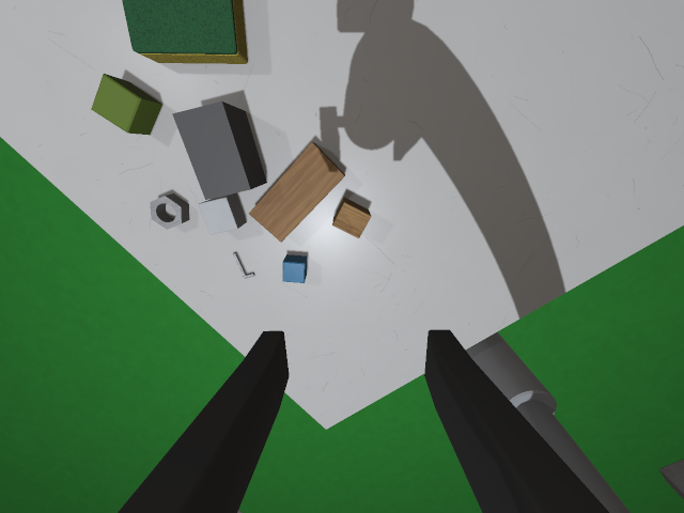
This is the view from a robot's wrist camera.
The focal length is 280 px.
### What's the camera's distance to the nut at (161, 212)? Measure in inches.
Maybe 14.6in.

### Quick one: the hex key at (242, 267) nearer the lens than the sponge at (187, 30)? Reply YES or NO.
NO

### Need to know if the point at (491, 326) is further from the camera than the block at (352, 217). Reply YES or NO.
YES

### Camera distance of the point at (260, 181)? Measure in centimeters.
About 33.8cm.

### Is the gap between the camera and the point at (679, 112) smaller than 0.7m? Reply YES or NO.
YES

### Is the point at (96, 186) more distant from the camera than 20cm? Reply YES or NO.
YES

